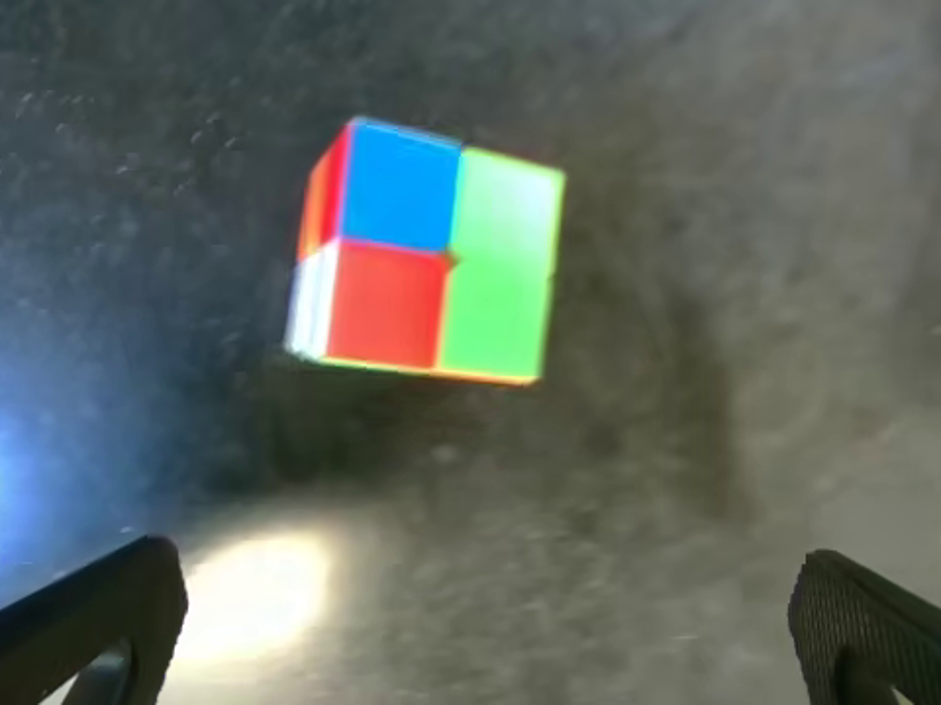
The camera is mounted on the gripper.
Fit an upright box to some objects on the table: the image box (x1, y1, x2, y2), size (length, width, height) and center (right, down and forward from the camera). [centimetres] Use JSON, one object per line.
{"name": "colorful puzzle cube", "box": [286, 118, 565, 384], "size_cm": [5.2, 4.9, 5.0], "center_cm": [-1.5, -2.0, 15.9]}

